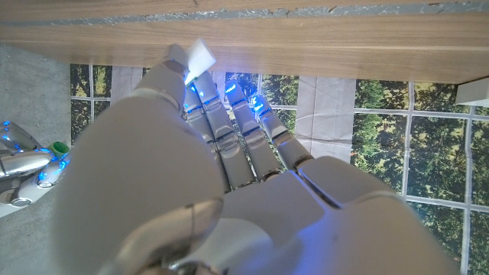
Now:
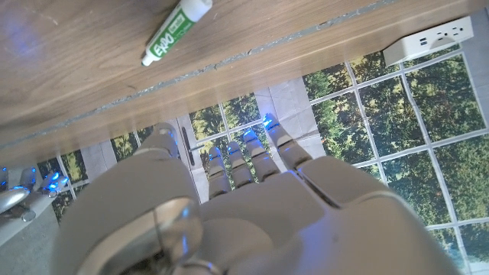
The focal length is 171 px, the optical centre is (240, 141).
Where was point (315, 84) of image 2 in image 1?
[367, 92]
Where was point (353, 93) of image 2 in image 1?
[405, 118]
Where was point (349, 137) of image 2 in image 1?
[382, 161]
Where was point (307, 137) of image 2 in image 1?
[337, 143]
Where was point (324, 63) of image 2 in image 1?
[387, 72]
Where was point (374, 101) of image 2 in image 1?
[424, 135]
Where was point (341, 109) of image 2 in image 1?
[385, 129]
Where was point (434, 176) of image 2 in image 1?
[459, 239]
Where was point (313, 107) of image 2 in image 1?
[356, 115]
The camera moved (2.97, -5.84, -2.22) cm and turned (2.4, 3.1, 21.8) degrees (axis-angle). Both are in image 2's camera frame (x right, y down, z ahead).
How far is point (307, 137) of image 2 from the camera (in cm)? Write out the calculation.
In image 1: (337, 143)
Lens distortion: small
Without the rotation = (337, 143) rotated by (-2.4, -3.1, -21.8) degrees = (320, 116)
Parallax in y = 116 - 137 = -21 px
Pixels from centre = 116 - 141 = -25 px
Depth = (focal length * move down - pixels from centre * move ahead) / parallax = (171 * (-5.84) - (-25) * (-2.22)) / (-21) = (-998.64 - 55.5) / (-21) = -1054.14 / (-21) = 50.2 cm
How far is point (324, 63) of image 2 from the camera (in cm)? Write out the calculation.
In image 1: (387, 72)
Lens distortion: small, but non-square pixels can throw off triangulation
Estimated depth: about 44.1 cm
